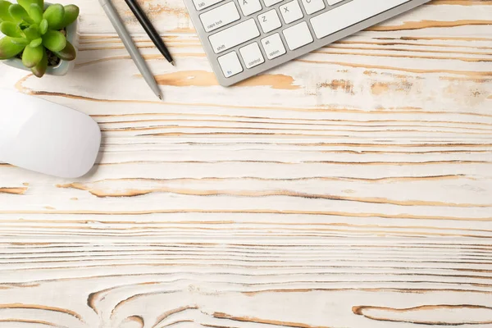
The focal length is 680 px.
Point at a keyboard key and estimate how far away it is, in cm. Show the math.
Pixel: (234, 36)
Edges: (211, 45), (257, 26)
Size in the image = sqrt((257 - 211)^2 + (45 - 26)^2) = 50 px
Physical size ≈ 4.0 cm
Distance = focal length * physical size / size in the image = 680 * 4.0 / 50 = 54.4 cm
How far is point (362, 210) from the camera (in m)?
0.577
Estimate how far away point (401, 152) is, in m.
0.577
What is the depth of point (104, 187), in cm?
57.3
